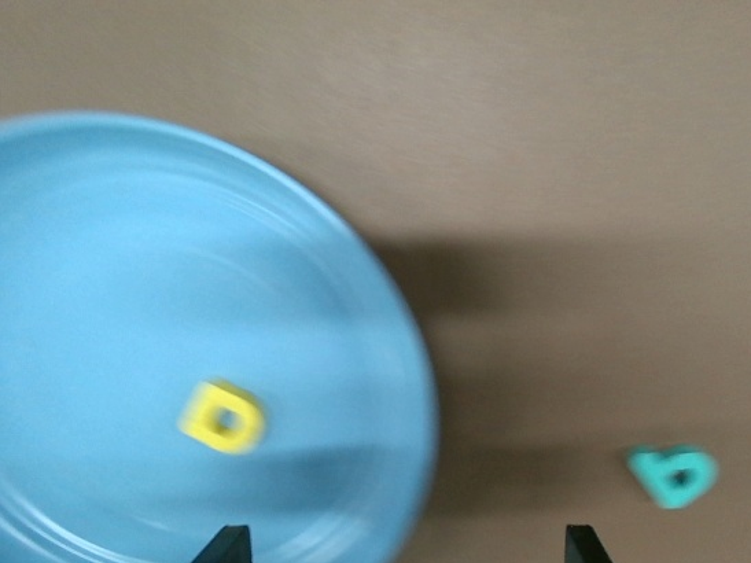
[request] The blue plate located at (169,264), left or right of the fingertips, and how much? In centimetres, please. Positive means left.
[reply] 8.6
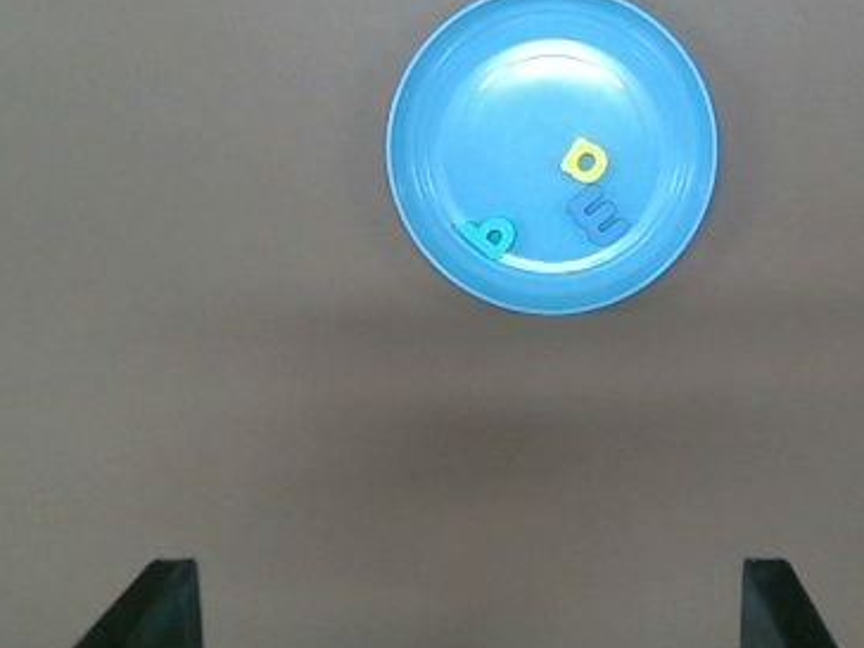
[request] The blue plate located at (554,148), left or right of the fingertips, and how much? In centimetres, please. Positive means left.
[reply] -2.3
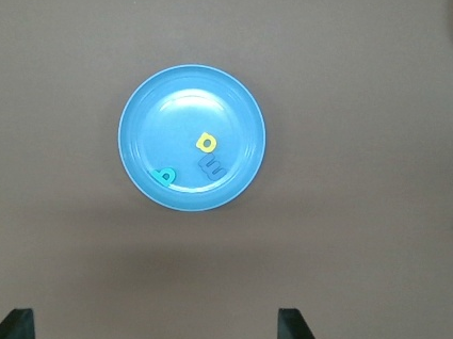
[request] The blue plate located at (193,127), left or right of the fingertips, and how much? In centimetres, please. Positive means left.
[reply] -2.3
